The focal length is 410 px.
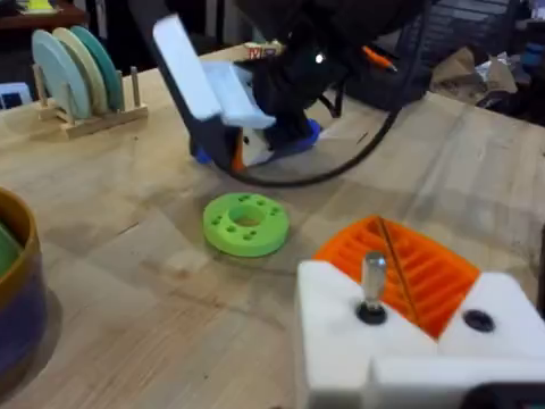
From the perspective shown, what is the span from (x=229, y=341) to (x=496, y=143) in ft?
2.044

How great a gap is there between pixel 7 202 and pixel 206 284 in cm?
16.6

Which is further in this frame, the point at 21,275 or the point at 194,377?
the point at 194,377

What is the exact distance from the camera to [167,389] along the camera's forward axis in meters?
0.289

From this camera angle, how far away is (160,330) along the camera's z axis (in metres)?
0.327

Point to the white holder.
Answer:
(420,342)

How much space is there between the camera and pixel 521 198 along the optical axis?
1.898 ft

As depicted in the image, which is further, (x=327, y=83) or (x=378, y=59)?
(x=378, y=59)

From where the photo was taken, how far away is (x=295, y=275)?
39.6 centimetres

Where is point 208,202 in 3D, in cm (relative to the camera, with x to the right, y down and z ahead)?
(-7.3, -0.2, 47.2)

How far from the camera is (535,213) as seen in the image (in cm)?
54.8

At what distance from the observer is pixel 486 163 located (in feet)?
2.143

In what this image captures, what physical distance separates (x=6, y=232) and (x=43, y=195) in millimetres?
169

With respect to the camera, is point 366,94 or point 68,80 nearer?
point 68,80

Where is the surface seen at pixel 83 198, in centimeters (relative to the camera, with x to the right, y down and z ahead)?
(-20.4, -0.7, 45.1)

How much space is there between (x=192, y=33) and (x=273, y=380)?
259.8 cm

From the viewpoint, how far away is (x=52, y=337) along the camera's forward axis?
0.311m

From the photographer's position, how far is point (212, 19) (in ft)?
9.284

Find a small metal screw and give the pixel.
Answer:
[374, 285]
